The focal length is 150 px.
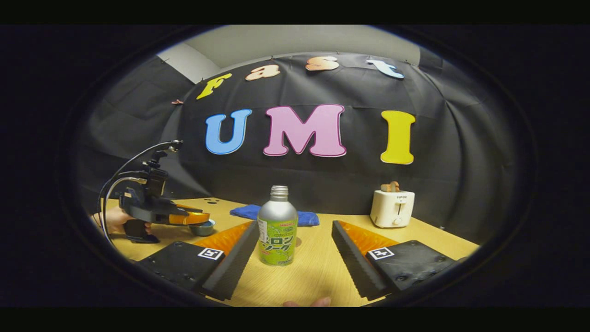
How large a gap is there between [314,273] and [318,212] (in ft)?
1.458

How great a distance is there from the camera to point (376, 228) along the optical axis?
1.430ft

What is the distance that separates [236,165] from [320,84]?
2.069 ft

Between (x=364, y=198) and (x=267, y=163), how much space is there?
48.6cm

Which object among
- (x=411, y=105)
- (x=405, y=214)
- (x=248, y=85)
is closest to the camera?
(x=405, y=214)

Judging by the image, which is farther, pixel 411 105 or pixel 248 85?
pixel 248 85

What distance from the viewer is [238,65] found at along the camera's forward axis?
810mm

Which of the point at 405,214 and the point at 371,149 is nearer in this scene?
the point at 405,214

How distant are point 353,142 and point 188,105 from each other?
1.108 m

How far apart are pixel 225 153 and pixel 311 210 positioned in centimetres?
53.6

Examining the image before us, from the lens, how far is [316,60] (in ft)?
1.977

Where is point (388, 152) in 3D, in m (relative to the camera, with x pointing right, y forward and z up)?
(0.416, 0.558, 0.088)

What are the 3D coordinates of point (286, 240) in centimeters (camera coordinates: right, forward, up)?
(-1.7, 22.7, -14.0)

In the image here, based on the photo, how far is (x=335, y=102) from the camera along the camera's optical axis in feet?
1.950

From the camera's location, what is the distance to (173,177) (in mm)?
605

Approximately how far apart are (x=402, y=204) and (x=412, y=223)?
17.2 cm

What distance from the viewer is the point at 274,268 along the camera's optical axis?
0.225 metres

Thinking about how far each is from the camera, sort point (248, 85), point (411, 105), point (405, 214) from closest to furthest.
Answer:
point (405, 214) → point (411, 105) → point (248, 85)

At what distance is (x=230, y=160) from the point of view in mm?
707

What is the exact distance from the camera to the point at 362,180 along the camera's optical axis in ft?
1.957

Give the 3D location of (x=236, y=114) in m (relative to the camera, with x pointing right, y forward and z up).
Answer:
(-0.311, 0.667, 0.328)

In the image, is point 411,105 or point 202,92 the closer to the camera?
point 411,105

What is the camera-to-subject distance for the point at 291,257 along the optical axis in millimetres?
242
